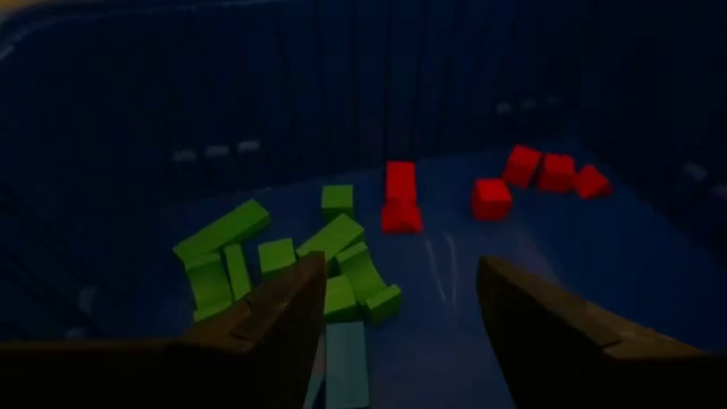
[request] A person facing toward the camera: which side of the red brick at column 557, row 176 is the blue block at column 347, row 368 on for them, right or left?
[reply] right
[request] For the red brick at column 557, row 176 and the blue block at column 347, row 368 to be equally far from the camera by moving only the blue block at column 347, row 368, should the blue block at column 347, row 368 go away from the camera or toward the camera?
[reply] away from the camera
[request] In image coordinates where x increases rightward, what sign, negative or positive, does the horizontal displacement from the red block at column 491, row 193 to the blue block at column 347, row 368 have?
[reply] negative
[request] Lowering the maximum range of a depth filter until one of the blue block at column 347, row 368 or the red brick at column 557, row 176 is dropped, which goes first?
[reply] the red brick
